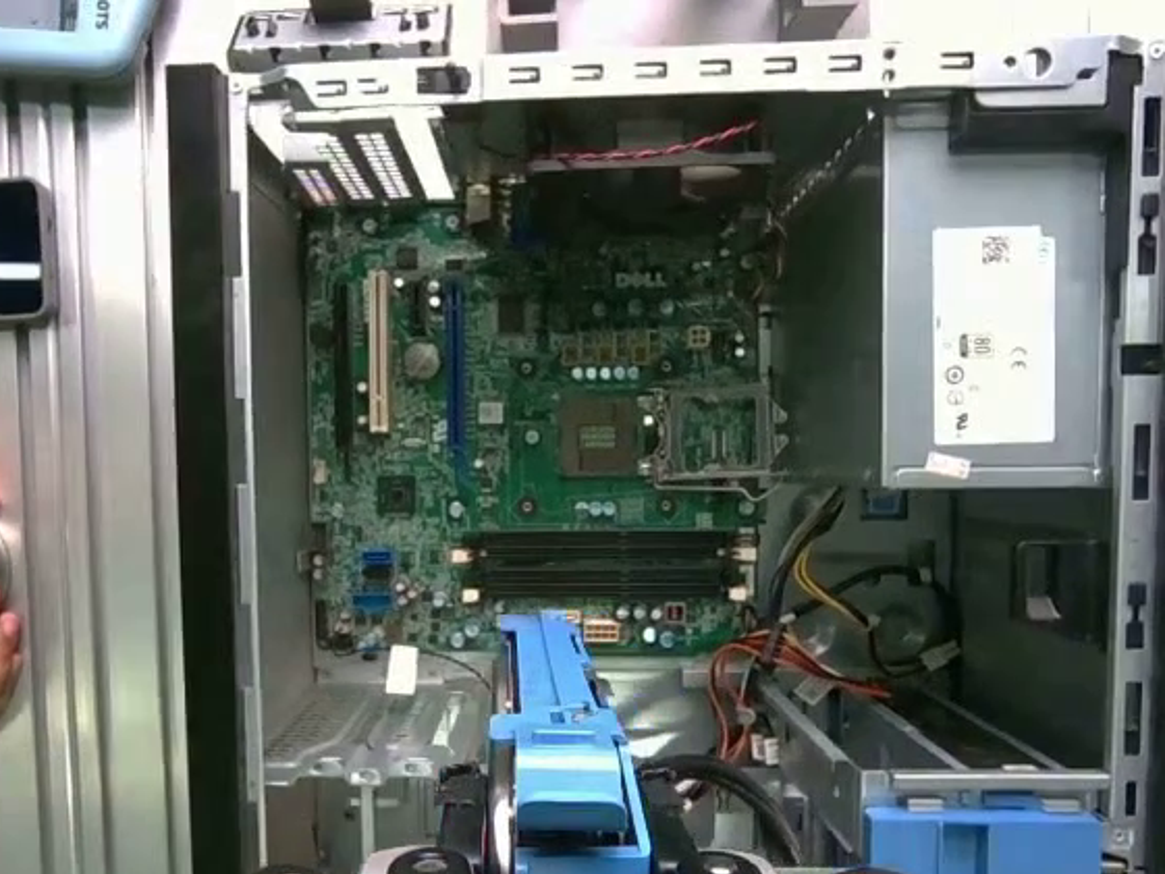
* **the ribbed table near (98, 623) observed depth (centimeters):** 48
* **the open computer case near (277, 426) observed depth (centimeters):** 41
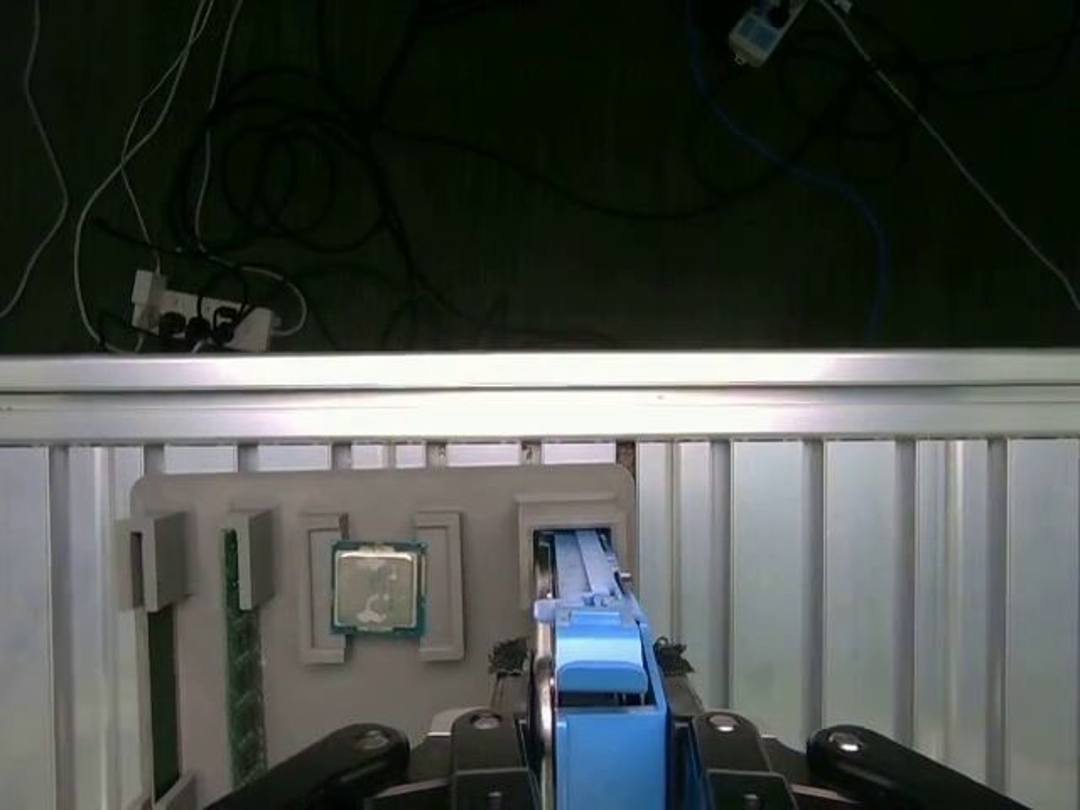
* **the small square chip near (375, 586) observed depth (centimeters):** 26
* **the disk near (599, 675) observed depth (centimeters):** 12
